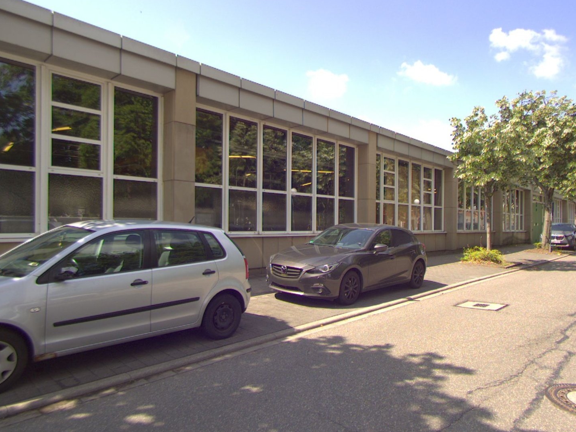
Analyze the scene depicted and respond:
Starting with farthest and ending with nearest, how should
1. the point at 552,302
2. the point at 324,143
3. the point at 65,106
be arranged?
1. the point at 324,143
2. the point at 65,106
3. the point at 552,302

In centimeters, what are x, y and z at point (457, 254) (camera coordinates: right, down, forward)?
(746, 164, 1716)

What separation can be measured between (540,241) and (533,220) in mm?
14097

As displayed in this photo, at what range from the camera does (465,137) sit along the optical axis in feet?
46.0

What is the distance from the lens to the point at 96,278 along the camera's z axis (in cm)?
404

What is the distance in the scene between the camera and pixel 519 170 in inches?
585

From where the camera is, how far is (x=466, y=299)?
7.77 m

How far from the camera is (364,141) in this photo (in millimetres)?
14266

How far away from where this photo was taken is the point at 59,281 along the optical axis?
12.7 feet

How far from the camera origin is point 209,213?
36.2 ft

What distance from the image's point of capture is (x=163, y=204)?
888 cm

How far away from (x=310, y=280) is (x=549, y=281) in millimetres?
6937

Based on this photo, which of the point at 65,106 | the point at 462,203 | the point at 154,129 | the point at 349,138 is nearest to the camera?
the point at 65,106

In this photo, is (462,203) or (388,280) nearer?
(388,280)

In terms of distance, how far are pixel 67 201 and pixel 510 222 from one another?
2871 centimetres

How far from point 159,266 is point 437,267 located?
1029 cm

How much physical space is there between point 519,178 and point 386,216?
5.23m

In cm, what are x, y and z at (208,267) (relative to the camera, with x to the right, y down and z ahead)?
(-100, 62, 502)

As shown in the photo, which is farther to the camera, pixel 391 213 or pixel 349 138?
pixel 391 213

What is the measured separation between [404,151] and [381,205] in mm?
2314

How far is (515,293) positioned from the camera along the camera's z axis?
8.29 metres

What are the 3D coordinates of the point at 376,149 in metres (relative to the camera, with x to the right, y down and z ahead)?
(3.52, -2.52, 15.64)

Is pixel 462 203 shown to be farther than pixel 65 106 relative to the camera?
Yes
